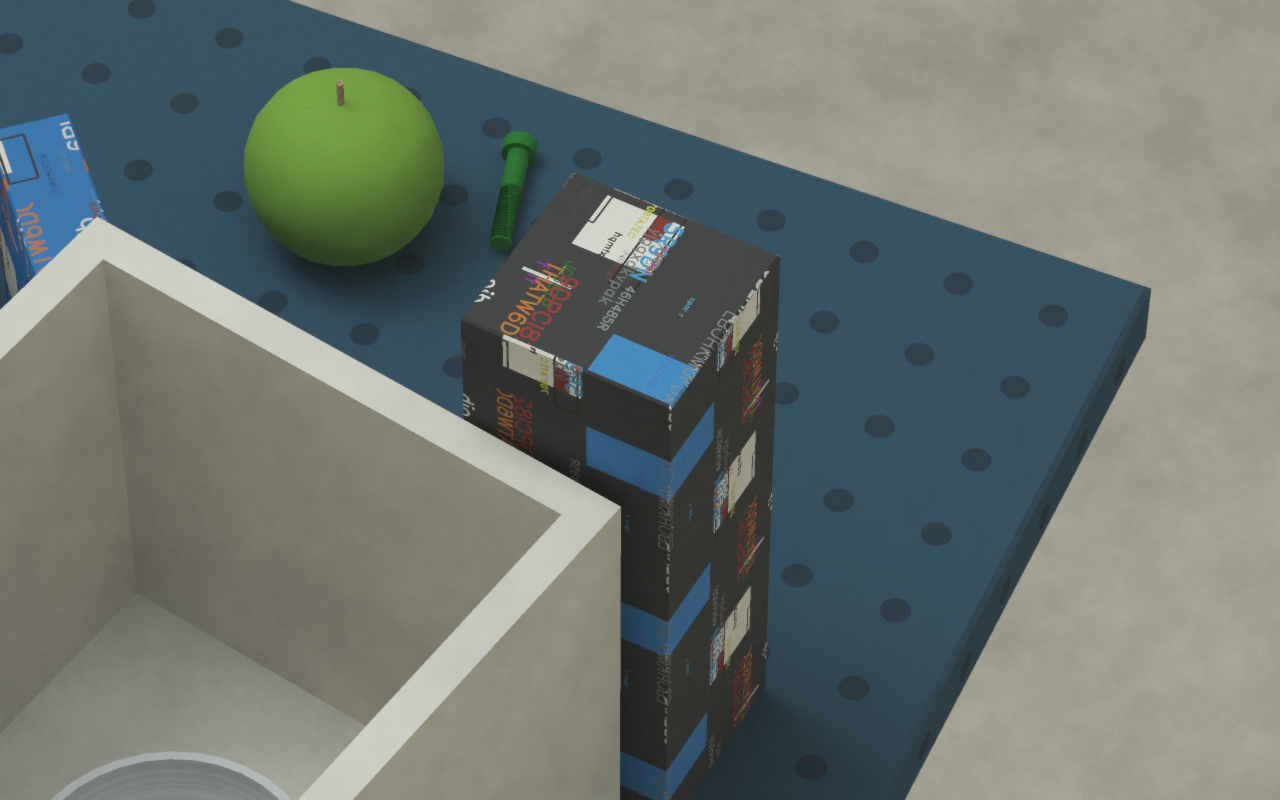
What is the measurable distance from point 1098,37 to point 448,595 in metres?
1.47

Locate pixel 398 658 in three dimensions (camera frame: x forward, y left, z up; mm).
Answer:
(1812, 77, -82)

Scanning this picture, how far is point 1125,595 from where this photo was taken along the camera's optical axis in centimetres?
292.2

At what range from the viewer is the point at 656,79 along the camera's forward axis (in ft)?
10.35

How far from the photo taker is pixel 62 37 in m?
2.06

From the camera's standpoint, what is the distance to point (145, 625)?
1.88m

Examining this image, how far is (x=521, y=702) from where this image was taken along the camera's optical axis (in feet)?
5.59

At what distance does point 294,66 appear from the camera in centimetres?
204.8

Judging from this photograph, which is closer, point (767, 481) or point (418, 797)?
point (418, 797)

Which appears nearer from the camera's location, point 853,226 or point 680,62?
point 853,226

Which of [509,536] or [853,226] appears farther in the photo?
[853,226]

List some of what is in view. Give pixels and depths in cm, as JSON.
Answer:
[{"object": "bolt", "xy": [511, 186], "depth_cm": 199.8}]

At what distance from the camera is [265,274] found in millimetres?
1984

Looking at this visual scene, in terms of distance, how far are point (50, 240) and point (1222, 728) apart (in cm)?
112.5

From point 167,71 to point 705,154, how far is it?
0.646ft

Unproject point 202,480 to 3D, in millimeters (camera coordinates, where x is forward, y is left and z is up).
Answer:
(1814, 139, -26)

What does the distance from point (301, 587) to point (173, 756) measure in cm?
6.8

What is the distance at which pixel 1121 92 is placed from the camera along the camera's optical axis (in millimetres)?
3150
